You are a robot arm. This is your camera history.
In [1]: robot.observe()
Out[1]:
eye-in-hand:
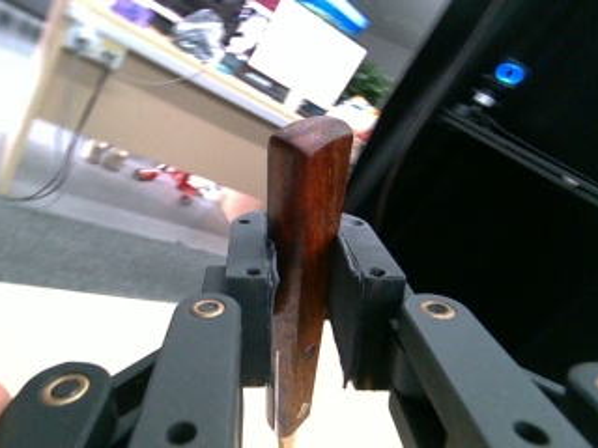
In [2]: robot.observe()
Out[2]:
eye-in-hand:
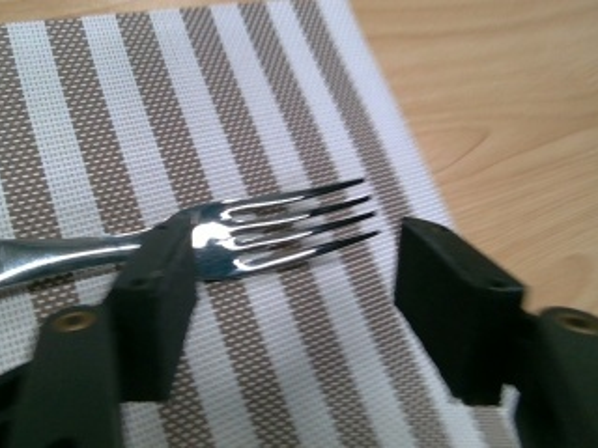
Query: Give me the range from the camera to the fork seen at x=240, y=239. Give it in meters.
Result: 0.12 m
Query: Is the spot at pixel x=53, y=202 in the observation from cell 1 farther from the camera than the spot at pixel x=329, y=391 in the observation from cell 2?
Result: Yes
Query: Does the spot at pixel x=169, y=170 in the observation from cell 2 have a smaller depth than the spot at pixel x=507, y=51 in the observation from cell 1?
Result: Yes
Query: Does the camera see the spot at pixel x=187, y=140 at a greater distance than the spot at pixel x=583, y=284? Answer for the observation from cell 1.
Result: Yes
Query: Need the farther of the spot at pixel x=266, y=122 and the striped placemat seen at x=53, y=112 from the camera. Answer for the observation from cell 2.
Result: The spot at pixel x=266, y=122
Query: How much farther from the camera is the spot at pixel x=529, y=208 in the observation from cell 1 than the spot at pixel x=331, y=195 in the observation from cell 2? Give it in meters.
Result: 1.05 m
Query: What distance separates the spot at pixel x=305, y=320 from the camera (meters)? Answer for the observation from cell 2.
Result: 0.13 m
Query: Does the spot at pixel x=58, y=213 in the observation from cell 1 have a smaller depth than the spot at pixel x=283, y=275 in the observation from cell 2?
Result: No
